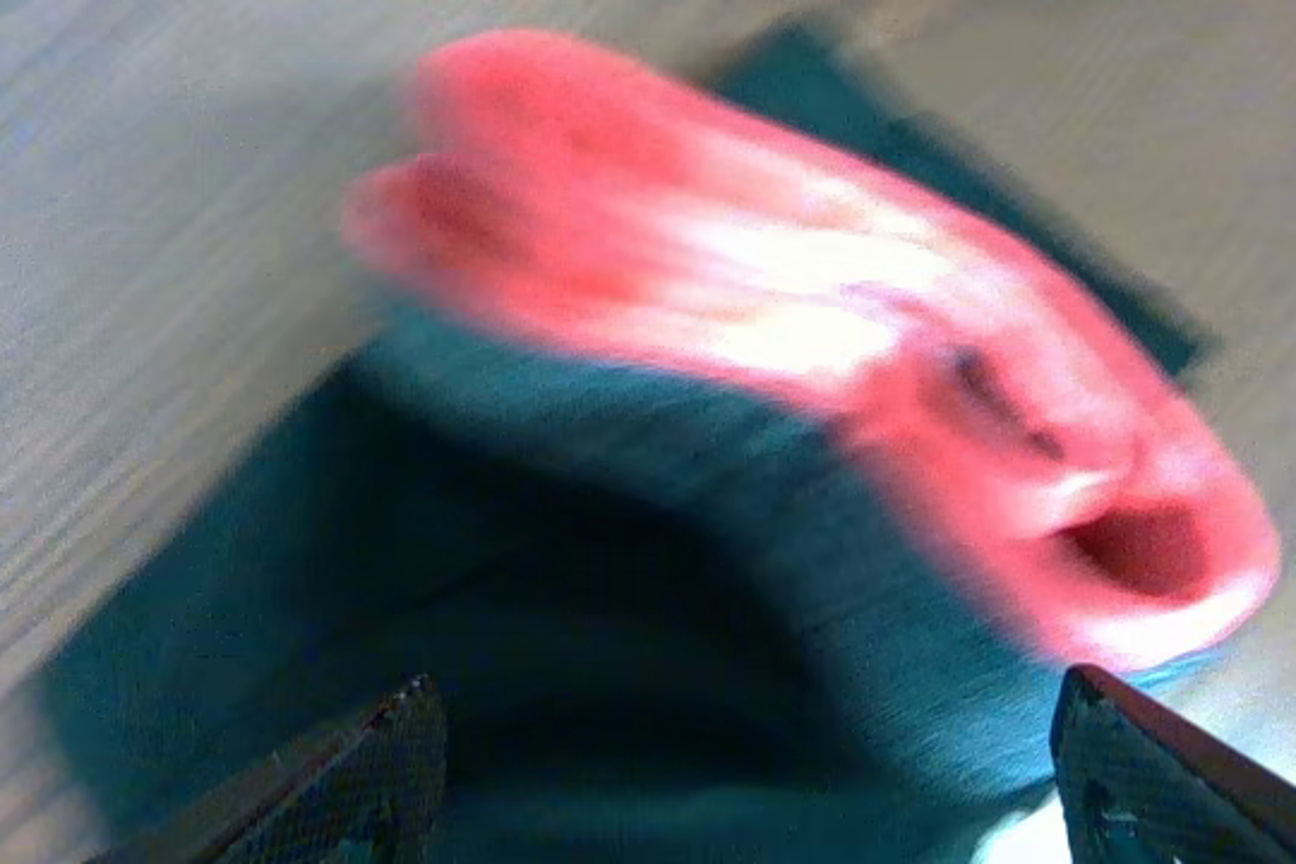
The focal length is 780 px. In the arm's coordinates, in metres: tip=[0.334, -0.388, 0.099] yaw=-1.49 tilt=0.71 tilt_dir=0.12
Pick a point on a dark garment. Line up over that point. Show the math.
Dark garment: at (577, 536)
Going straight down, the gripper lands at: (739, 672)
Error right in the picture ≈ -0.041 m
Error up in the picture ≈ 0.033 m
Picture right, in the arm's axes = (cos(yaw), sin(yaw)) = (cos(-1.49), sin(-1.49)) = (0.081, -0.997)
Picture up, in the arm's axes = (-sin(yaw), cos(yaw)) = (0.997, 0.081)
Move = error right × picture right + error up × picture up = -0.041 × (0.081, -0.997) + 0.033 × (0.997, 0.081) = (0.030, 0.044) m
Goal = tip + move = (0.334, -0.388) + (0.030, 0.044) = (0.364, -0.344) m
Distance to move = √(0.030² + 0.044²) = 0.053 m
Lined up before moving (within 0.02 m)? 0.053 ≥ 0.02, so no
